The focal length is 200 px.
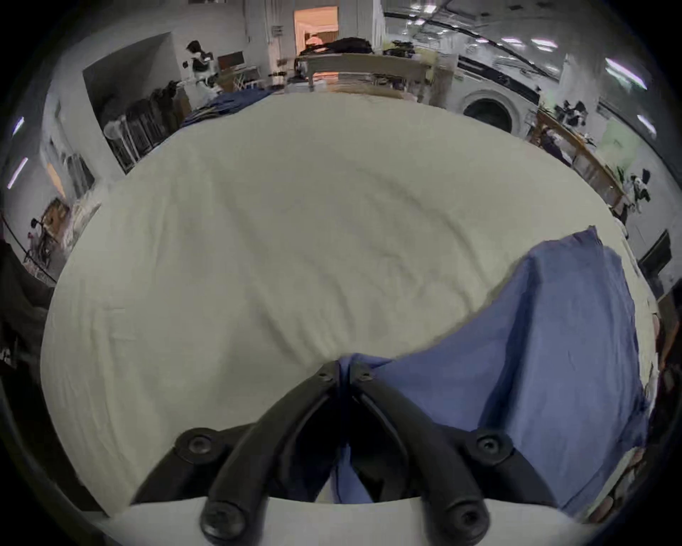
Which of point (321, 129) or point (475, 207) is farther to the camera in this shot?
point (321, 129)

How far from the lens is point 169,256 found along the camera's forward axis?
15.3 cm

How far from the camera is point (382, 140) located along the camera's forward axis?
26.2 centimetres

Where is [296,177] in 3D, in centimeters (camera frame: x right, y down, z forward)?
(-5.0, -10.7, 20.5)

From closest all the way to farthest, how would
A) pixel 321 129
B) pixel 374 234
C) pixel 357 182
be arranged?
pixel 374 234 → pixel 357 182 → pixel 321 129

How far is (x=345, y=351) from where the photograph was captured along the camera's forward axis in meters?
0.12

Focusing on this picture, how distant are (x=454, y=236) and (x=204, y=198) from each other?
27.3 centimetres

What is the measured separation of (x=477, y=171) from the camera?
0.23m

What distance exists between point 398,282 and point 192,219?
0.22m

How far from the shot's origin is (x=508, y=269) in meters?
0.14

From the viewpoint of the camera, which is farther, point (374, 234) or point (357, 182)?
point (357, 182)

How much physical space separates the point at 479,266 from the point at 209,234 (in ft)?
0.80

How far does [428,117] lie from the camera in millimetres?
373

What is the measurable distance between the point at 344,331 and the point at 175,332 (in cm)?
13.0

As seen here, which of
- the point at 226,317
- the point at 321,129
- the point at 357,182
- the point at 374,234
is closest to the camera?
the point at 226,317

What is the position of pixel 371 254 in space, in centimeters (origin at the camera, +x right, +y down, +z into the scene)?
(2.3, -1.4, 15.1)

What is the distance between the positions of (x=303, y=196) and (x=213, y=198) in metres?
0.11

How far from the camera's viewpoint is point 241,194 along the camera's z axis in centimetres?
19.3

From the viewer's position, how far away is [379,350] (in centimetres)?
11.7

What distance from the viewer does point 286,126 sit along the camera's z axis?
0.993 feet

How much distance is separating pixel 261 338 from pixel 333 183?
0.16 metres

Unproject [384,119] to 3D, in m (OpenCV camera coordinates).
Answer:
(0.087, -0.313, 0.327)

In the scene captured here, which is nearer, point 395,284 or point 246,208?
point 395,284
